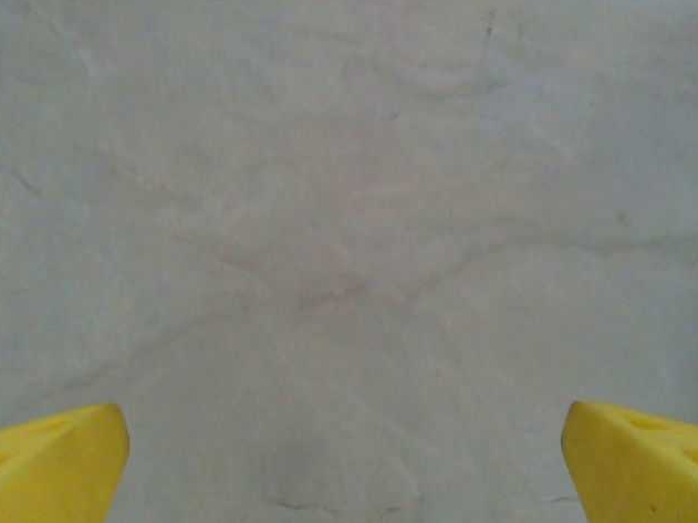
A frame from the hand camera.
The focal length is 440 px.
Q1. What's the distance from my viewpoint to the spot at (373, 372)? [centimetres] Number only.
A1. 18.8

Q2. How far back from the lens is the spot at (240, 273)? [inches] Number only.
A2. 7.9

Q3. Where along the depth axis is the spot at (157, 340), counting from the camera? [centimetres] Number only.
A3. 18.2

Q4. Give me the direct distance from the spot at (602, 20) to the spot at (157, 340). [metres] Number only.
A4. 0.370

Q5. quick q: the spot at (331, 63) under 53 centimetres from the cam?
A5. Yes

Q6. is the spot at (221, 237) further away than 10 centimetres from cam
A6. Yes

